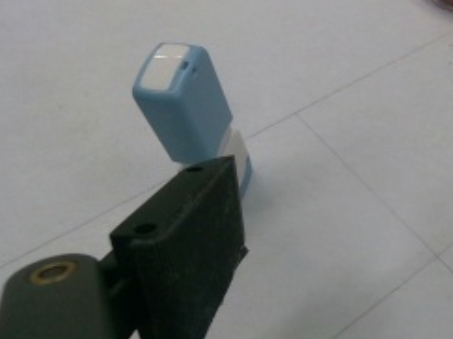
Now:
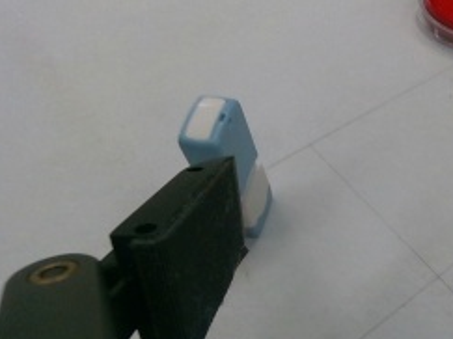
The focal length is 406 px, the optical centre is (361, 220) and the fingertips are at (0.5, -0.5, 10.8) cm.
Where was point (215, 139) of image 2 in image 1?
[176, 89]
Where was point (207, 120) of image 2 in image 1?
[168, 69]
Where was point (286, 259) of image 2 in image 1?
[267, 237]
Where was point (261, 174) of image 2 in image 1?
[238, 140]
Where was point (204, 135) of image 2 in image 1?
[162, 85]
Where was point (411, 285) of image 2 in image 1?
[406, 266]
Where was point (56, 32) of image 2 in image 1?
out of view
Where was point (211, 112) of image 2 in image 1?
[172, 61]
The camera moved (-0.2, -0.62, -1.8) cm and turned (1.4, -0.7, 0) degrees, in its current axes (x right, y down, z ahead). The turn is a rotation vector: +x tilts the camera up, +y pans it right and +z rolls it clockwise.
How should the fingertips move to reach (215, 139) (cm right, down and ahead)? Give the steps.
Match in image 1: (176, 89)
Lens distortion: small
Without the rotation = (176, 89) rotated by (-1.4, 0.7, 0) degrees = (183, 101)
Shift in y = 101 − 139 = -38 px
Pixels from centre = 101 − 220 = -119 px
Depth = (focal length × move down − pixels from centre × move ahead) / shift = (406 × (-0.62) − (-119) × (-1.8)) / (-38) = (-251.72 − 214.2) / (-38) = -465.92 / (-38) = 12.3 cm
Right of the camera = (x − centre x) × depth / focal length = (215 − 361) × 12.3 / 406 = -4.4 cm
Down from the camera = (y − centre y) × depth / focal length = (139 − 220) × 12.3 / 406 = -2.5 cm
Offset = (right, down, depth) − fingertips = (-4.4, -2.5, 12.3) − (0.5, -0.5, 10.8) = (-4.9, -2.0, 1.5) cm
Between the fingers? no
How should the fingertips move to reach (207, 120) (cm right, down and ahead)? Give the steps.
Match in image 1: (168, 69)
Lens distortion: small
Without the rotation = (168, 69) rotated by (-1.4, 0.7, 0) degrees = (176, 81)
Shift in y = 81 − 120 = -39 px
Pixels from centre = 81 − 220 = -139 px
Depth = (focal length × move down − pixels from centre × move ahead) / shift = (406 × (-0.62) − (-139) × (-1.8)) / (-39) = (-251.72 − 250.2) / (-39) = -501.92 / (-39) = 12.9 cm
Right of the camera = (x − centre x) × depth / focal length = (207 − 361) × 12.9 / 406 = -4.9 cm
Down from the camera = (y − centre y) × depth / focal length = (120 − 220) × 12.9 / 406 = -3.2 cm
Offset = (right, down, depth) − fingertips = (-4.9, -3.2, 12.9) − (0.5, -0.5, 10.8) = (-5.4, -2.7, 2.1) cm
Between the fingers? no
